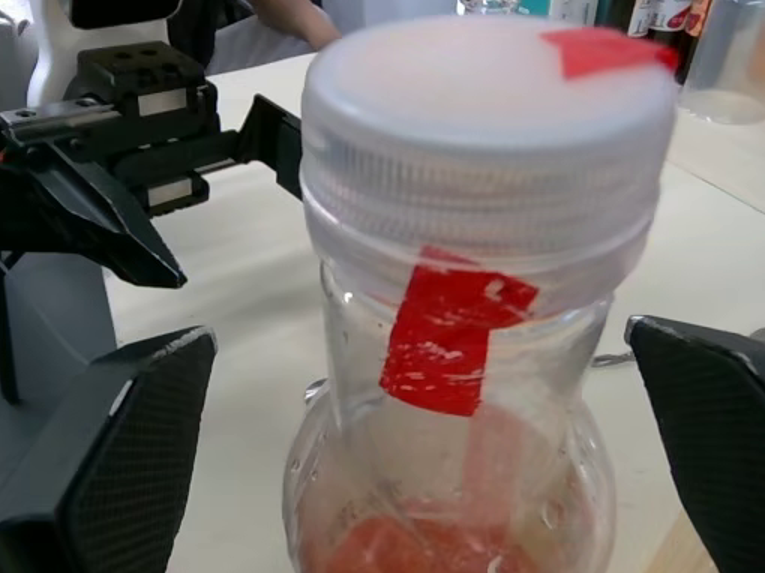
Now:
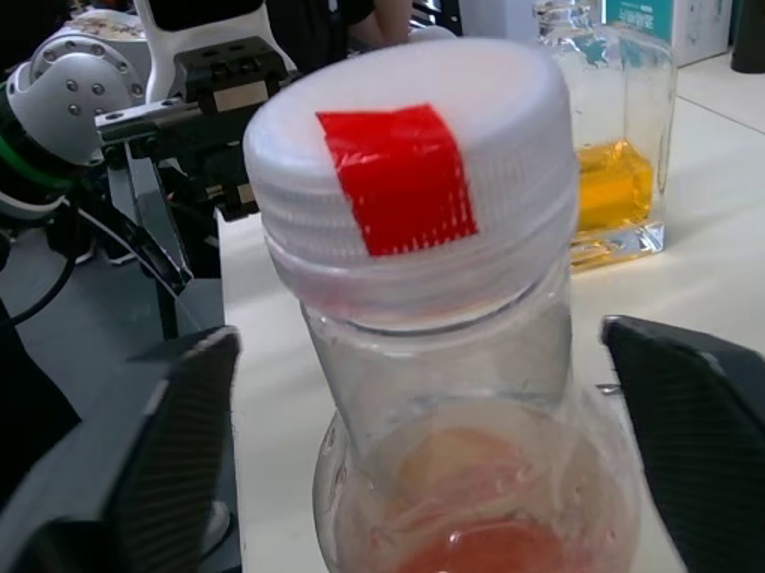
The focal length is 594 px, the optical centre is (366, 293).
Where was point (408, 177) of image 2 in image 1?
moved
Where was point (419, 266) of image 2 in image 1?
moved
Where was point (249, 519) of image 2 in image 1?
hidden
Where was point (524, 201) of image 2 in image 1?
moved
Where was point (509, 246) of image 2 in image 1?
moved
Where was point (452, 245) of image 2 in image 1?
moved
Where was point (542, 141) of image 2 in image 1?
moved
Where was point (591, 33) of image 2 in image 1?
hidden
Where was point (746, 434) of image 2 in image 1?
on the gripper
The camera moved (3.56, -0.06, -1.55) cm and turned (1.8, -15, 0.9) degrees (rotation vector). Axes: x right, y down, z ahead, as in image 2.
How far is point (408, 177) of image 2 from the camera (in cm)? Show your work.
In image 1: it moved, so can't triangulate
Estimated depth: about 5.6 cm
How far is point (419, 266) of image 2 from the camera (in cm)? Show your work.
In image 1: it moved, so can't triangulate
Estimated depth: about 6.1 cm
